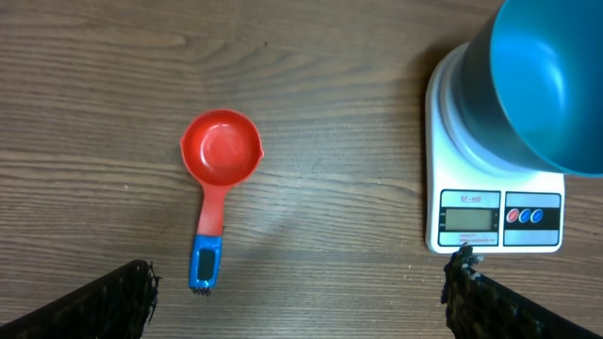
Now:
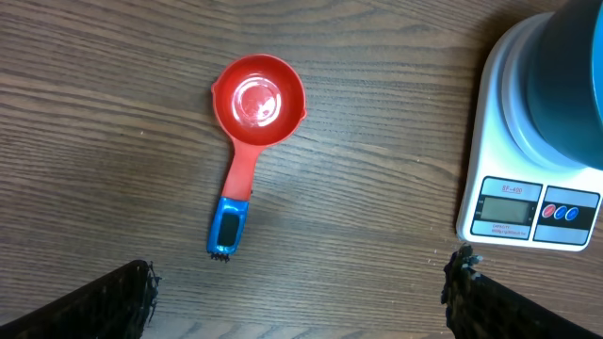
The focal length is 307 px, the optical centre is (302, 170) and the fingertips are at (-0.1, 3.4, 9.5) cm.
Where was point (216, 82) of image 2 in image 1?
[183, 136]
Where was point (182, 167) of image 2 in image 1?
[162, 212]
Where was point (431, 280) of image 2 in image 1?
[411, 295]
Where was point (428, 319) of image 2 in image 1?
[413, 335]
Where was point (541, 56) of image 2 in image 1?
[463, 80]
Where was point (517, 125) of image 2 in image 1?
[462, 141]
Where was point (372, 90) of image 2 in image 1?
[327, 126]
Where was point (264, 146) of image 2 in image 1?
[230, 186]
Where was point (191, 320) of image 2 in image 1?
out of view
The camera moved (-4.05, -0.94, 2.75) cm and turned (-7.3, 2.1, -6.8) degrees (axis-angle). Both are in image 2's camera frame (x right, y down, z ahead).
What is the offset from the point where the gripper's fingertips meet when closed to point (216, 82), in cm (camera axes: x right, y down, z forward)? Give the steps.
Match in image 1: (183, 136)
Lens distortion: small
Corrected for the turn = (183, 136) rotated by (7.3, -2.1, 6.8) degrees = (174, 80)
Disparity in x = 174 − 216 = -42 px
Pixels from centre = 174 − 302 = -128 px
Depth = (focal length × move right − pixels from centre × move ahead) / disparity = (307 × (-4.05) − (-128) × 2.75) / (-42) = (-1243.35 − (-352)) / (-42) = -891.35 / (-42) = 21.2 cm
Right of the camera = (x − centre x) × depth / focal length = (216 − 302) × 21.2 / 307 = -5.9 cm
Down from the camera = (y − centre y) × depth / focal length = (82 − 170) × 21.2 / 307 = -6.1 cm
Offset = (right, down, depth) − fingertips = (-5.9, -6.1, 21.2) − (-0.1, 3.4, 9.5) = (-5.8, -9.5, 11.7) cm
Between the fingers? no
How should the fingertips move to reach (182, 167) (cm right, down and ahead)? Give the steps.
Match in image 1: (162, 212)
Lens distortion: small
Corrected for the turn = (162, 212) rotated by (7.3, -2.1, 6.8) degrees = (147, 155)
Disparity in x = 147 − 182 = -35 px
Pixels from centre = 147 − 302 = -155 px
Depth = (focal length × move right − pixels from centre × move ahead) / disparity = (307 × (-4.05) − (-155) × 2.75) / (-35) = (-1243.35 − (-426.25)) / (-35) = -817.1 / (-35) = 23.3 cm
Right of the camera = (x − centre x) × depth / focal length = (182 − 302) × 23.3 / 307 = -9.1 cm
Down from the camera = (y − centre y) × depth / focal length = (167 − 170) × 23.3 / 307 = -0.2 cm
Offset = (right, down, depth) − fingertips = (-9.1, -0.2, 23.3) − (-0.1, 3.4, 9.5) = (-9.0, -3.6, 13.8) cm
Between the fingers? no
